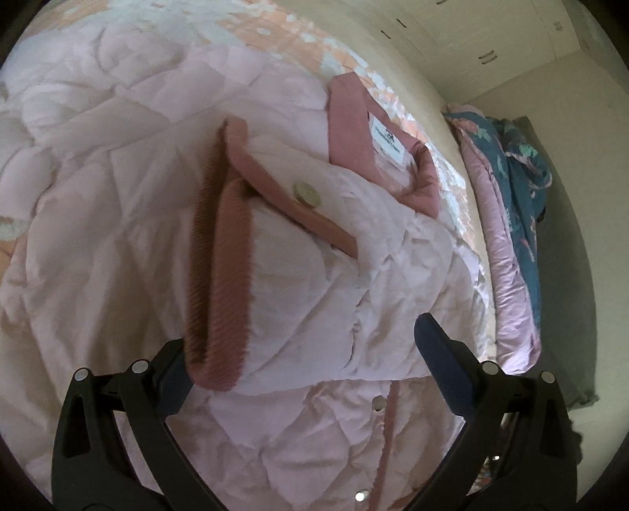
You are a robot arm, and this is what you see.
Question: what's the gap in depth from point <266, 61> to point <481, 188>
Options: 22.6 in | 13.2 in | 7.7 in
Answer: 22.6 in

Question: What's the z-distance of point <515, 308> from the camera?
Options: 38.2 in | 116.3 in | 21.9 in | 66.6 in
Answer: 21.9 in

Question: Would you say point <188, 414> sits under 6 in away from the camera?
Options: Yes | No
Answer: Yes

